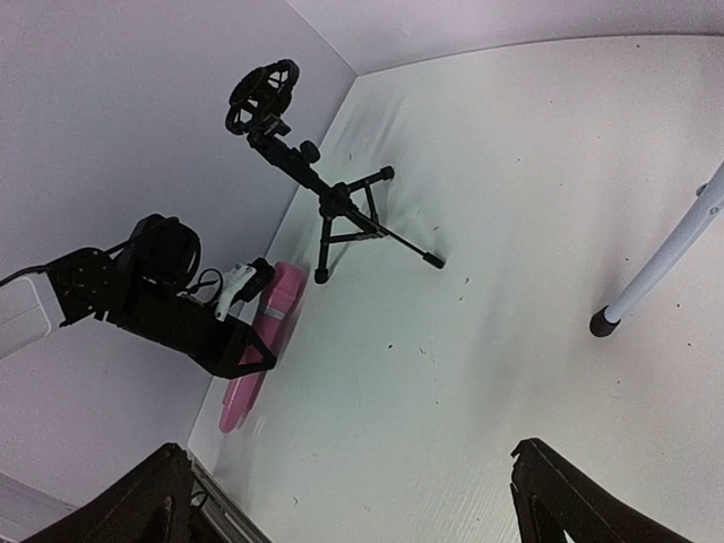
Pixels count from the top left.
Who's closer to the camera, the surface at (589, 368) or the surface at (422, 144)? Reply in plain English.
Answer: The surface at (589, 368) is in front.
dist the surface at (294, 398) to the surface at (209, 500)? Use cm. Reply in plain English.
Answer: That's roughly 20.8 cm.
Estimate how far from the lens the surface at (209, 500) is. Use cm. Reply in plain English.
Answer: Maybe 44.5 cm.
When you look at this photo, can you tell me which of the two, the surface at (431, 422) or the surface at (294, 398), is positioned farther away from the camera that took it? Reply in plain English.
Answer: I'd go with the surface at (294, 398).
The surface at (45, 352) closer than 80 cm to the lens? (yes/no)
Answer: yes
